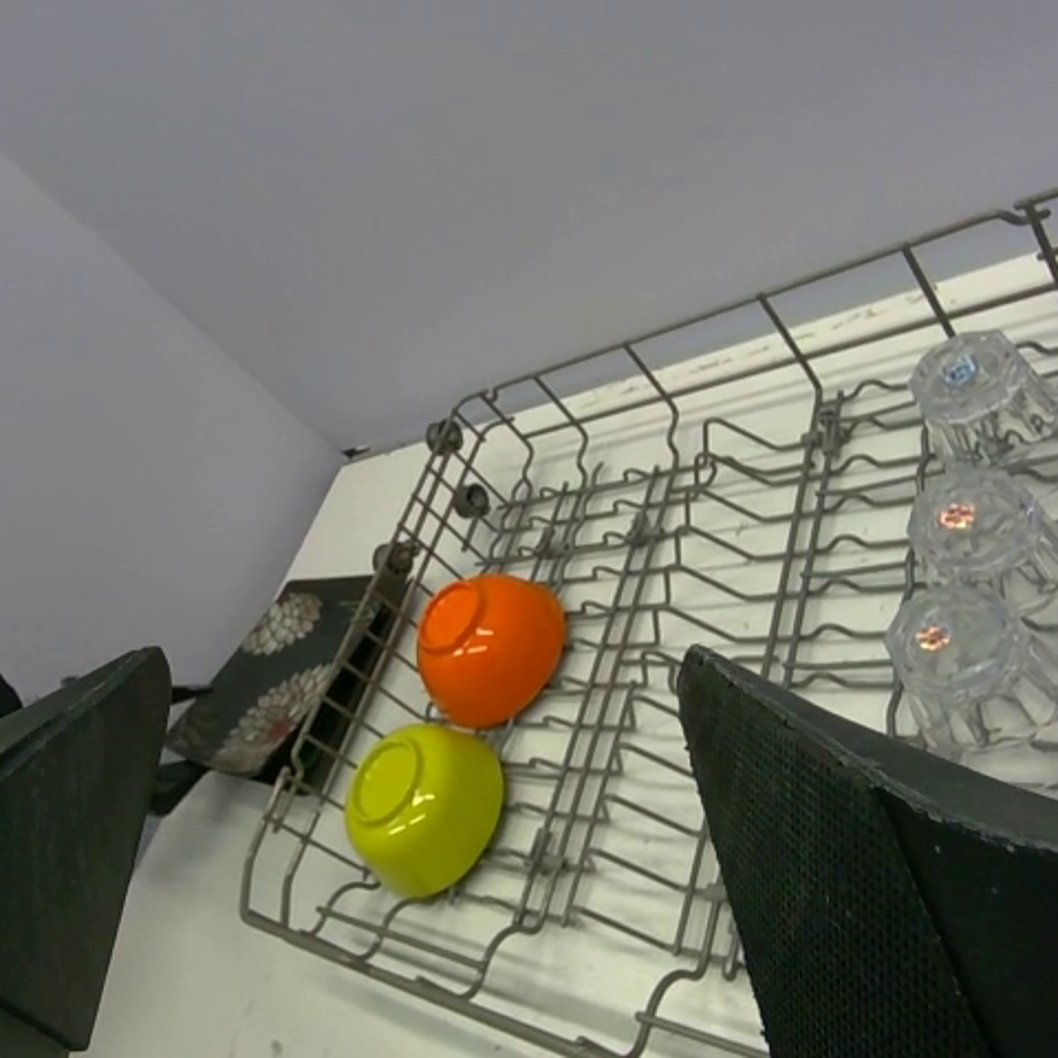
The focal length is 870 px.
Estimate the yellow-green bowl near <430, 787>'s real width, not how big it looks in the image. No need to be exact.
Maybe 97 millimetres.

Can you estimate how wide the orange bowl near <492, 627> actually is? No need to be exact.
About 98 millimetres across.

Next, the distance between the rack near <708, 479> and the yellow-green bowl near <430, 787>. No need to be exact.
Best guess: 280 millimetres.

